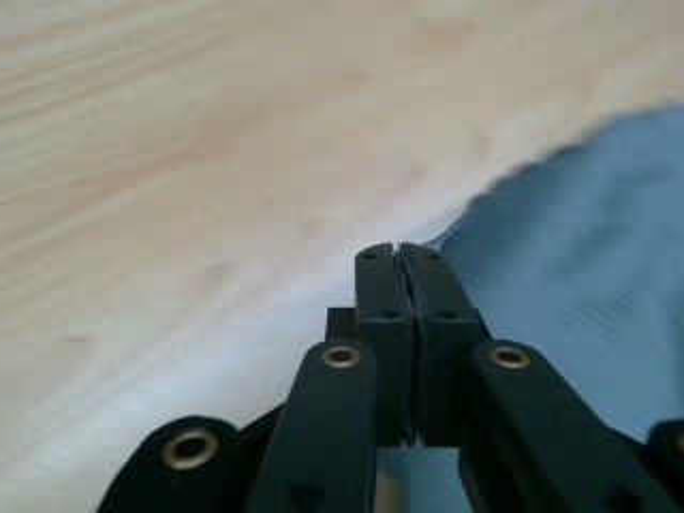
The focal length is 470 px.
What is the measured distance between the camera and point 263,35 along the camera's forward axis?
224 millimetres

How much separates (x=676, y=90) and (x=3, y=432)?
0.295 m

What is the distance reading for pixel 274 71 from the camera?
212 millimetres

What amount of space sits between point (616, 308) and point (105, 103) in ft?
0.708

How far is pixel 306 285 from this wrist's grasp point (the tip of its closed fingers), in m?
0.052

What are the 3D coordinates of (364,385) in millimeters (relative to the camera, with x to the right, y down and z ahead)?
(3, 19, 67)

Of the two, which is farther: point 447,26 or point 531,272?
point 447,26

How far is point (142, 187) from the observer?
179mm

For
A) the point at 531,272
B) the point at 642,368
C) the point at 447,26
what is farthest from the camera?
the point at 447,26

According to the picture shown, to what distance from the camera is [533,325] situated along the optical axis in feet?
0.482

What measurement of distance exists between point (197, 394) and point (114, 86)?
14.4 cm

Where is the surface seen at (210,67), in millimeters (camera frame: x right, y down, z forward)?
(-60, -86, 212)

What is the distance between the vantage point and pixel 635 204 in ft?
0.581

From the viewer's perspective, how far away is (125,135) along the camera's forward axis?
19.1 cm

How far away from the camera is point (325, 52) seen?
8.62 inches

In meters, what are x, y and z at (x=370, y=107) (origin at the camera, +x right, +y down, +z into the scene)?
(0.013, -0.065, 0.202)

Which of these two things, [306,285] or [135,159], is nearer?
[306,285]

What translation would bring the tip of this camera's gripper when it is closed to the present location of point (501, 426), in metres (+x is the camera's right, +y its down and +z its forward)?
(0.010, 0.015, -0.051)

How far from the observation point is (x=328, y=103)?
202mm

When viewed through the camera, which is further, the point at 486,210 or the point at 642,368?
the point at 486,210

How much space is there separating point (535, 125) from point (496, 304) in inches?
3.66

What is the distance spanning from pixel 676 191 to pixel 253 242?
167mm

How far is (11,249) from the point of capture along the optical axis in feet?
0.540

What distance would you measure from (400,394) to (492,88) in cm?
17.3

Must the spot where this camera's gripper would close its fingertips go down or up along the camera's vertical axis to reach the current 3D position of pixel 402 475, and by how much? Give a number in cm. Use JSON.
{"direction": "down", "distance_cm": 4.4}

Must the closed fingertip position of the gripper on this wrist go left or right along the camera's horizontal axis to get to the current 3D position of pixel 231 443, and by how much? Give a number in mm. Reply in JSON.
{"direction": "left", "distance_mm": 26}

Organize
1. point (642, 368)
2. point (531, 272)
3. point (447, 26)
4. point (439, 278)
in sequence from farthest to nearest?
1. point (447, 26)
2. point (531, 272)
3. point (642, 368)
4. point (439, 278)
